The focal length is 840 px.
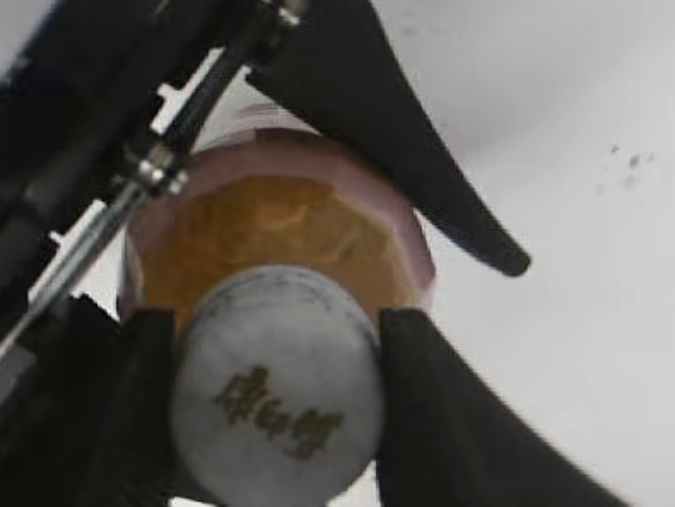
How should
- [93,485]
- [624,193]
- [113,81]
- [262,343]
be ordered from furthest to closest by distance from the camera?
[624,193]
[113,81]
[262,343]
[93,485]

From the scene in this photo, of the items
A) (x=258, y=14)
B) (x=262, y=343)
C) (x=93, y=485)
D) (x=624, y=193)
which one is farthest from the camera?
(x=624, y=193)

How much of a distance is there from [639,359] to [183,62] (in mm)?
265

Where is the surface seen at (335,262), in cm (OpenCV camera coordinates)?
(0.0, 0.1, 14.4)

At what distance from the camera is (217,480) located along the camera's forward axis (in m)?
0.107

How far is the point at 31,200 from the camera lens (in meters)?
0.120

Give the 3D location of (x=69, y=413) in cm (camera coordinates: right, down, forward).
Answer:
(-2.9, 1.7, 8.9)

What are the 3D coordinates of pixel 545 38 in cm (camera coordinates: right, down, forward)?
(7.8, -8.1, 31.6)

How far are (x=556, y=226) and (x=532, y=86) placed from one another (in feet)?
0.182

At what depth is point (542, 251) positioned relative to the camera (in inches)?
13.18

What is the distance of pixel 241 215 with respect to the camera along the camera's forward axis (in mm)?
142

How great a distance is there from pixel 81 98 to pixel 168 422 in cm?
4.8

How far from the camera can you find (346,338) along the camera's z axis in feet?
0.343

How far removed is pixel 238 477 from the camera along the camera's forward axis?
0.107 meters

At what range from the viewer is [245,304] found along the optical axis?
0.106 metres

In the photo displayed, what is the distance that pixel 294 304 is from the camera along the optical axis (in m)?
0.106

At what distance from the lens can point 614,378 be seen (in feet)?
1.143

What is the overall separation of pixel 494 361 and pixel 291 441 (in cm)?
24.7

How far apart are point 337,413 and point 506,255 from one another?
0.257 feet

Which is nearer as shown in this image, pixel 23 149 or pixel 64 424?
pixel 64 424

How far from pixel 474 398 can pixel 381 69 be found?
0.075 m

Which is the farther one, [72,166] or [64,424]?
[72,166]

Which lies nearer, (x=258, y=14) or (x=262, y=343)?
(x=262, y=343)
